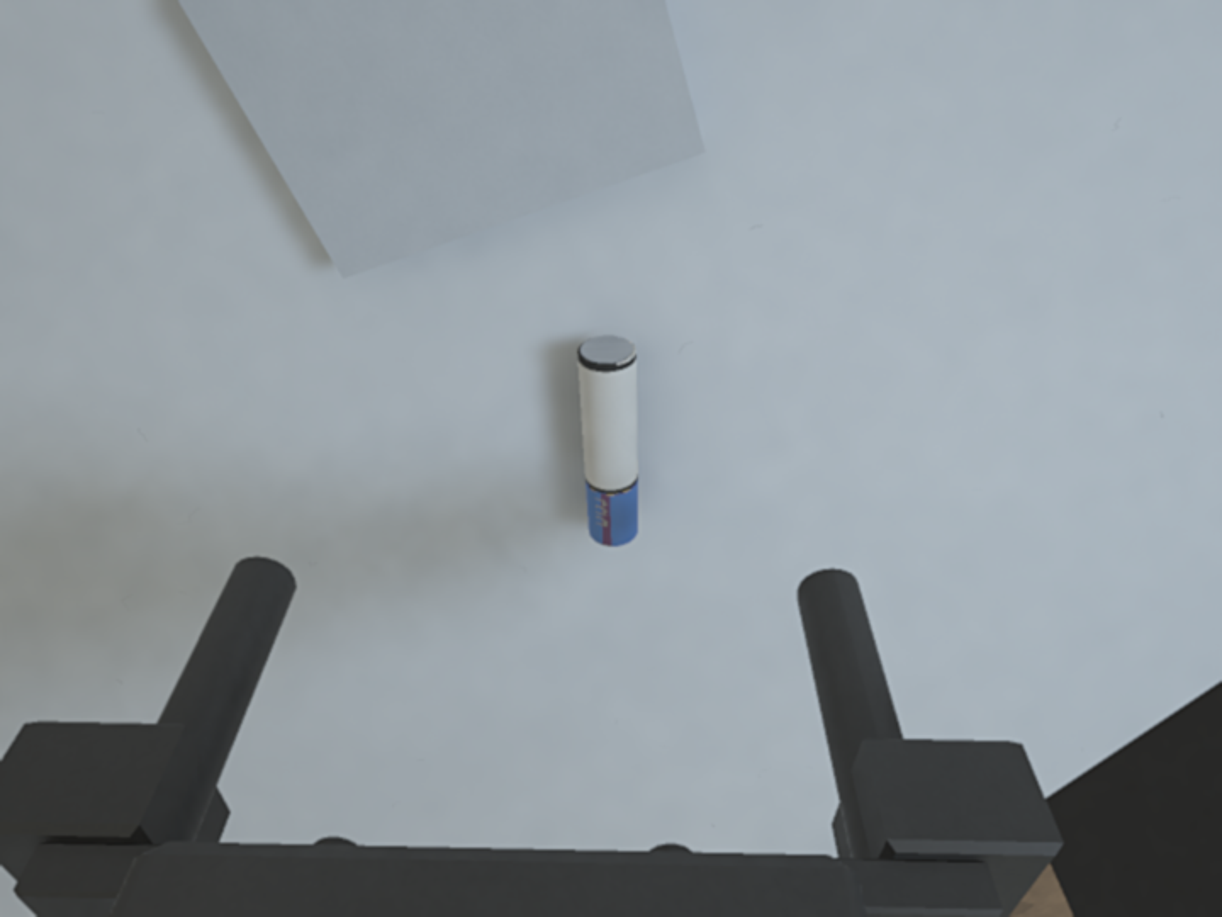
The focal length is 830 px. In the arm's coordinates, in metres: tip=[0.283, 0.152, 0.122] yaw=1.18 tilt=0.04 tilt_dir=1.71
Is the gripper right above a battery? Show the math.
Battery: pixel (610, 437)
Where the gripper would land: (553, 444)
Error right in the image ≈ 0.011 m
Error up in the image ≈ 0.010 m
Image right, in the arm's axes = (cos(yaw), sin(yaw)) = (cos(1.18), sin(1.18)) = (0.381, 0.925)
Image up, in the arm's axes = (-sin(yaw), cos(yaw)) = (-0.925, 0.381)
Move = error right * image right + error up * image up = 0.011 * (0.381, 0.925) + 0.010 * (-0.925, 0.381) = (-0.005, 0.014) m
New position = tip + move = (0.283, 0.152) + (-0.005, 0.014) = (0.278, 0.166) m
Length of the move = sqrt((-0.005)^2 + 0.014^2) = 0.015 m
Lined up (within 0.02 m)? 0.015 < 0.02, so yes
